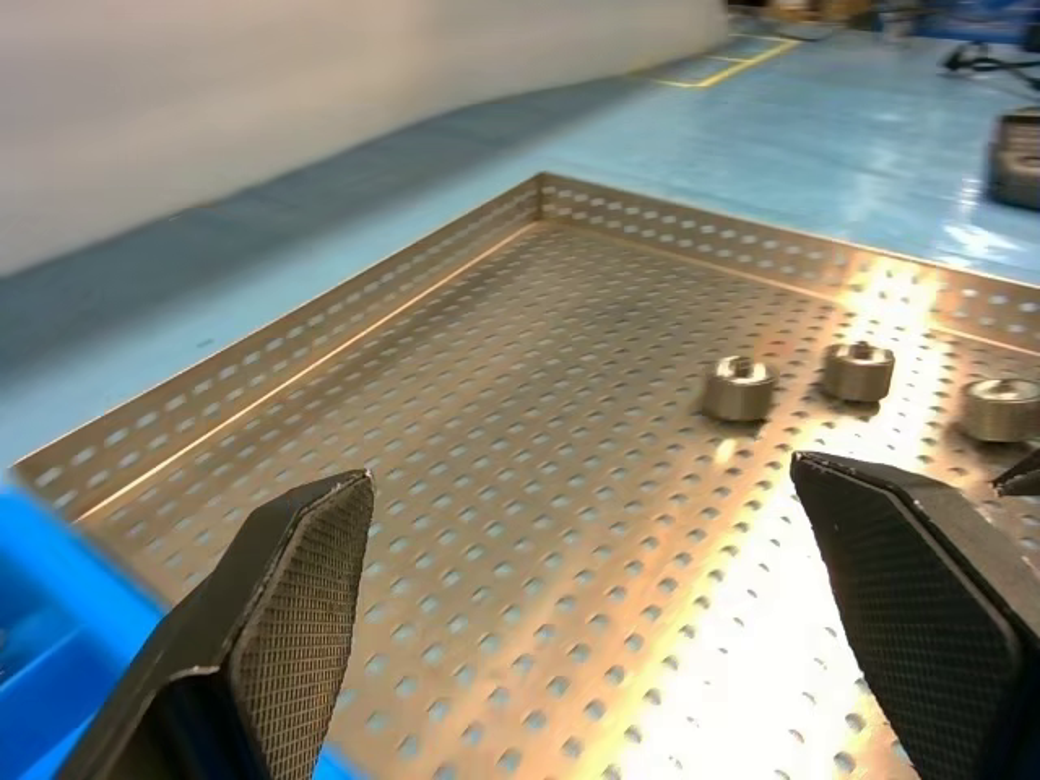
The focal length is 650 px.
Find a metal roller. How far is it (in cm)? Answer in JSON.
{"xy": [738, 394], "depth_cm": 33.1}
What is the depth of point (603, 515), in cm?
29.8
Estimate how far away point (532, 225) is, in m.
0.54
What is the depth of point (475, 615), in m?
0.26
